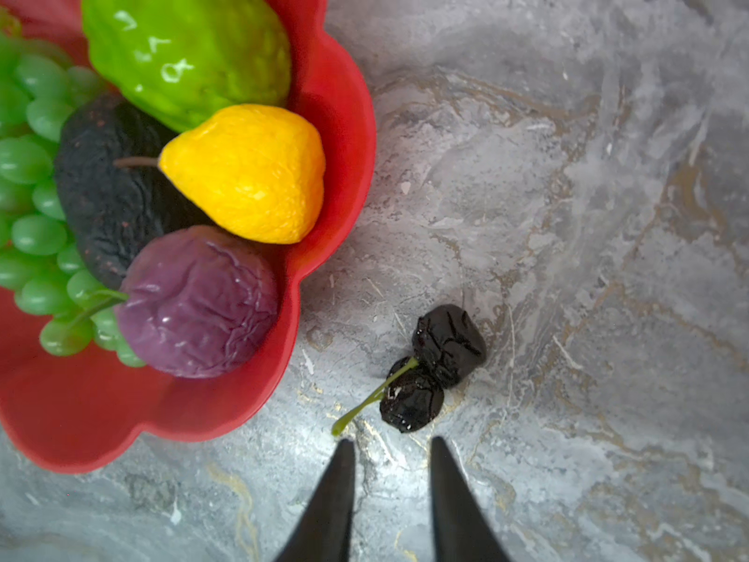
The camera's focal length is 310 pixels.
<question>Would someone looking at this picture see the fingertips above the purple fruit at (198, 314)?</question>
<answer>no</answer>
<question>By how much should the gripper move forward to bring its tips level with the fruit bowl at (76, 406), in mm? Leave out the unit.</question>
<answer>43</answer>
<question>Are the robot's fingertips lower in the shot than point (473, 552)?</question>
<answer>no</answer>
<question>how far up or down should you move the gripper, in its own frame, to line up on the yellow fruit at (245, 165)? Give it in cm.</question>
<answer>up by 7.1</answer>
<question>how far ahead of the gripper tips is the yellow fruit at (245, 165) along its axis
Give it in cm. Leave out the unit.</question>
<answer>5.2</answer>
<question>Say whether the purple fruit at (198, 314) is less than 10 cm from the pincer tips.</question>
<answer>yes</answer>
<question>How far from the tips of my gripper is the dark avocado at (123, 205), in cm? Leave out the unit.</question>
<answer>14.1</answer>
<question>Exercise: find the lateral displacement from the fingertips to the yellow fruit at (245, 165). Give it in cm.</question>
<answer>left by 4.8</answer>
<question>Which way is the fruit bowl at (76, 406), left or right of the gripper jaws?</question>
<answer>left</answer>
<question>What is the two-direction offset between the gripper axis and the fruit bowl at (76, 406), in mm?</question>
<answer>left by 143; down by 28</answer>
